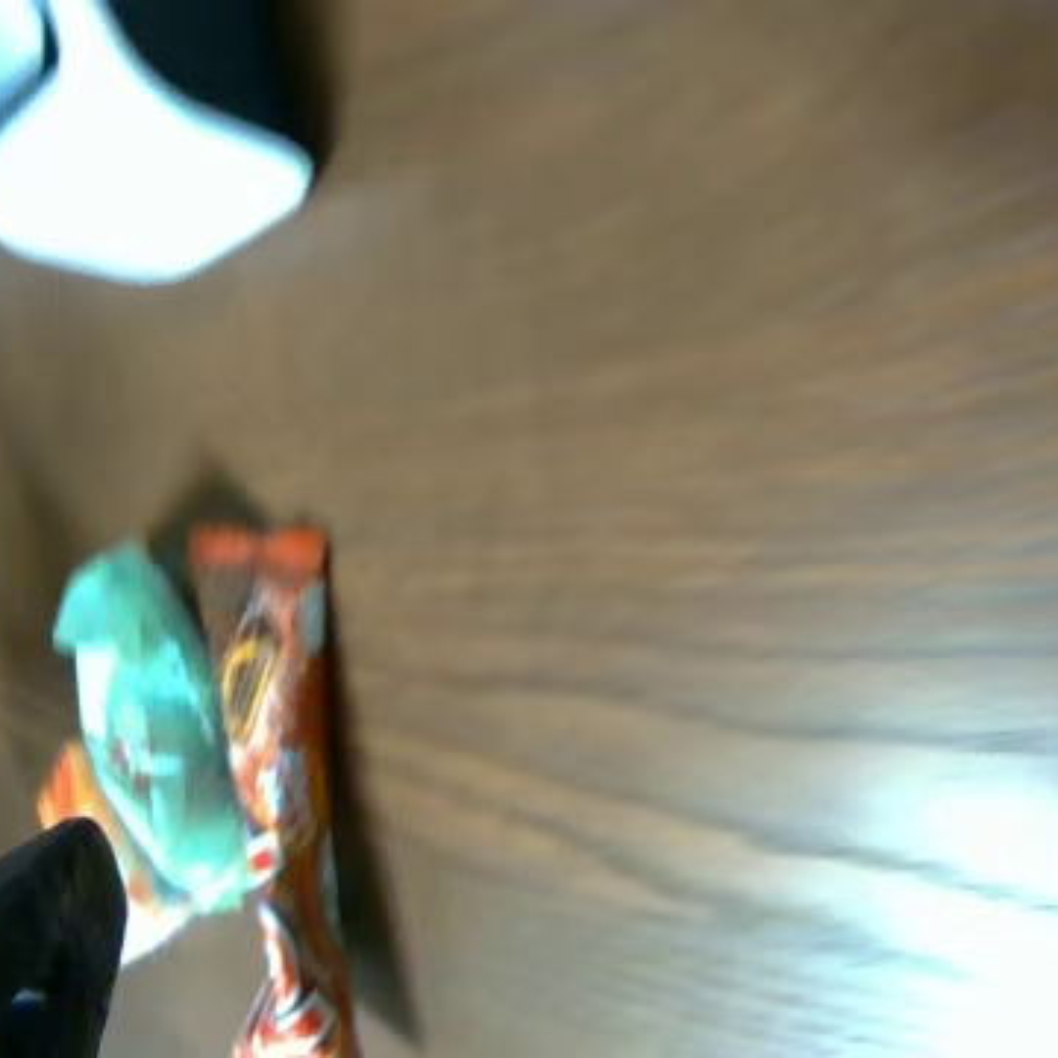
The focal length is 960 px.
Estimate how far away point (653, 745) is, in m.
0.219
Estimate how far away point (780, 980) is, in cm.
20.7
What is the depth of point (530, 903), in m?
0.250
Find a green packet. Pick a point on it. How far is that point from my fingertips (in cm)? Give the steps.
Where the fingertips would meet: at (565, 875), depth ≈ 9.5 cm
Green packet: at (127, 633), depth ≈ 28.5 cm
Forward = object depth - fingertip depth = 28.5 - 9.5 = 19.0 cm
Right of the fingertips ≈ -13.2 cm
Down from the fingertips ≈ -0.2 cm
Straight-line distance = √(forward² + right² + down²) = √(19.0² + (-13.2)² + (-0.2)²) = 23.1 cm
